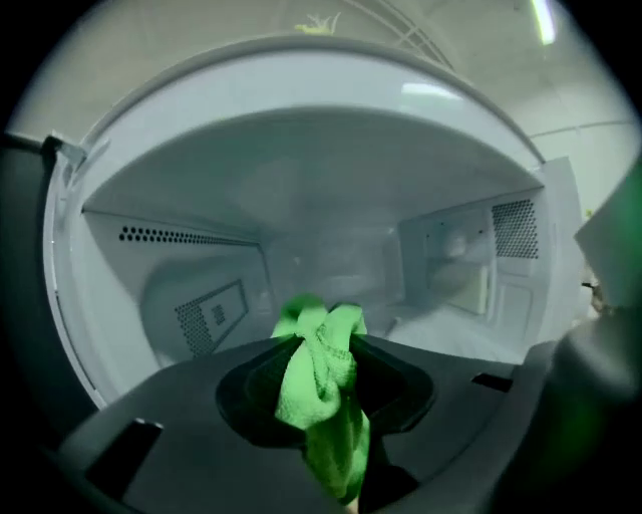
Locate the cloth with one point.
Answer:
[319,388]

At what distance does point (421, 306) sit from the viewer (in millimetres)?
250

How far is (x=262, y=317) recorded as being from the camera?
9.34 inches

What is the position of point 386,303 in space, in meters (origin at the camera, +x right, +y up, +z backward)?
(0.139, -0.100, -0.304)

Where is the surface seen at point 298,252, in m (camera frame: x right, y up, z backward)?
(-0.044, 0.009, -0.277)

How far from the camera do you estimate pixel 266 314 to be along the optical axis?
247 mm

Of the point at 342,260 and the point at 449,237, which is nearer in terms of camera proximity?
the point at 449,237

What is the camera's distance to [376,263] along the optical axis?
30.0 centimetres

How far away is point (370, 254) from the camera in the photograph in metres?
0.296

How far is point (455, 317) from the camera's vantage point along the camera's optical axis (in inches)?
6.78

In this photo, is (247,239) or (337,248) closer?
(247,239)

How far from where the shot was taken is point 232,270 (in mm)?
184

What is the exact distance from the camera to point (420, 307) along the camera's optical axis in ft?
0.811

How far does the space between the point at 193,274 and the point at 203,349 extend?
70mm

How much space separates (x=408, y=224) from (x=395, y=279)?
12.1 cm

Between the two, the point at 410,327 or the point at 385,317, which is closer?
the point at 410,327

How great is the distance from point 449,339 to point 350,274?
19.8cm

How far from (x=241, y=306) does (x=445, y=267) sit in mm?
307

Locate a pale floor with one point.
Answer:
(457, 327)
